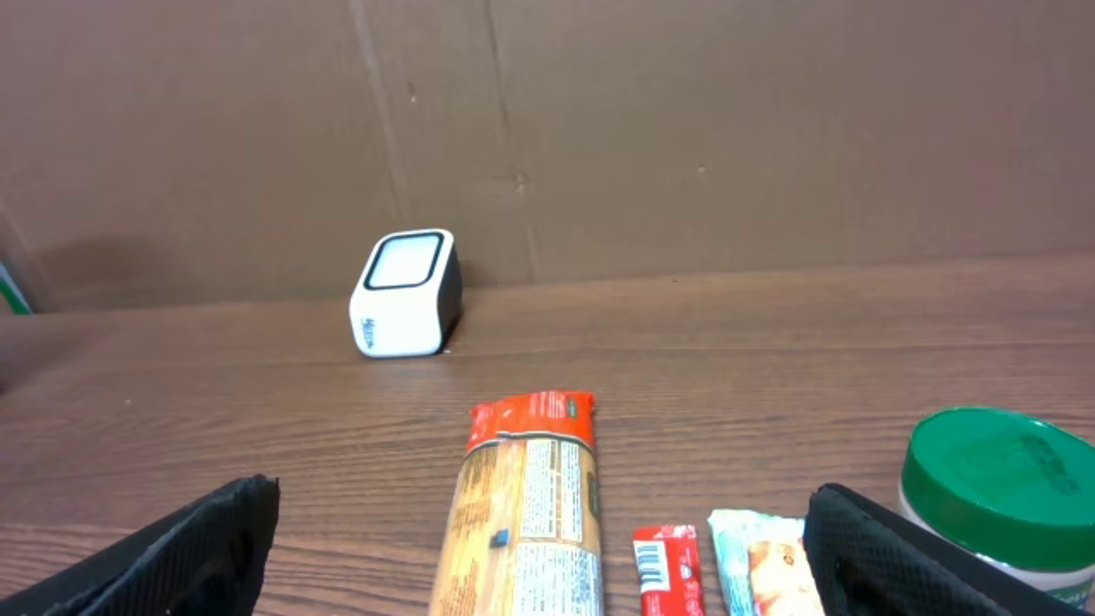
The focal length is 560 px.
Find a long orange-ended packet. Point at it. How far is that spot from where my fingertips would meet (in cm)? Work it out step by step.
Where the fingertips would meet: pixel (541, 509), depth ≈ 9.5 cm
Long orange-ended packet: pixel (519, 567), depth ≈ 26.3 cm
Ahead = object depth − fingertip depth = 26.3 − 9.5 = 16.8 cm
Right of the fingertips ≈ -1.1 cm
Down from the fingertips ≈ 9.0 cm
Distance = √(ahead² + right² + down²) = √(16.8² + (-1.1)² + 9.0²) = 19.1 cm
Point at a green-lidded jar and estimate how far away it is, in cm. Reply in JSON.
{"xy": [998, 478], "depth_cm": 21.0}
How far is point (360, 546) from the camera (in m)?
0.33
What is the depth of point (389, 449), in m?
0.41
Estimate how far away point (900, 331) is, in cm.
45.0
